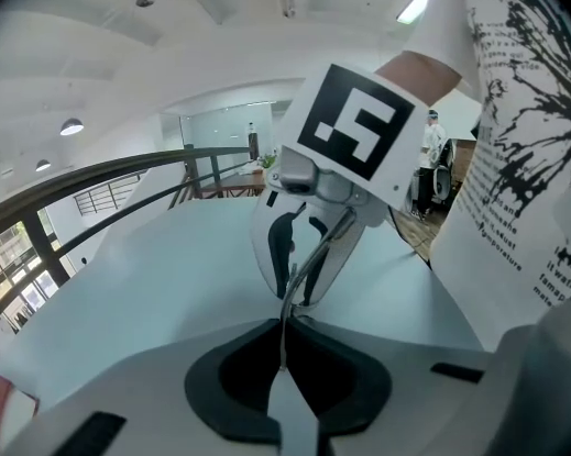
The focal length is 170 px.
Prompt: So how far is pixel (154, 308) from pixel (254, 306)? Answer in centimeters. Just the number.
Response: 16.4

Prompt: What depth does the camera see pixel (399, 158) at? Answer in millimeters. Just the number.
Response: 102

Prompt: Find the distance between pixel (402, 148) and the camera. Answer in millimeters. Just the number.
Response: 99

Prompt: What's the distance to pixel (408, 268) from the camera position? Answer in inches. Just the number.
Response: 10.2

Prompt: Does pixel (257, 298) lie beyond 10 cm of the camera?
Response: yes

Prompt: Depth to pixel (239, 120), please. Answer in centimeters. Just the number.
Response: 453.2

